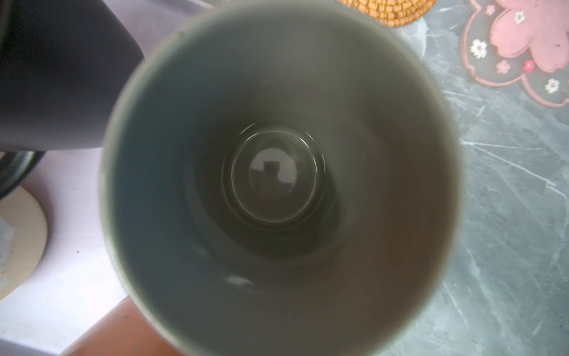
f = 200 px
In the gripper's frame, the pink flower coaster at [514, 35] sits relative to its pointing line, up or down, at 0.108m up.
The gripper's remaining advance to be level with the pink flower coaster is 0.138m.
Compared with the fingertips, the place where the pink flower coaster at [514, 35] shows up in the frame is higher.
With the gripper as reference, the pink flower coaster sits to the right.
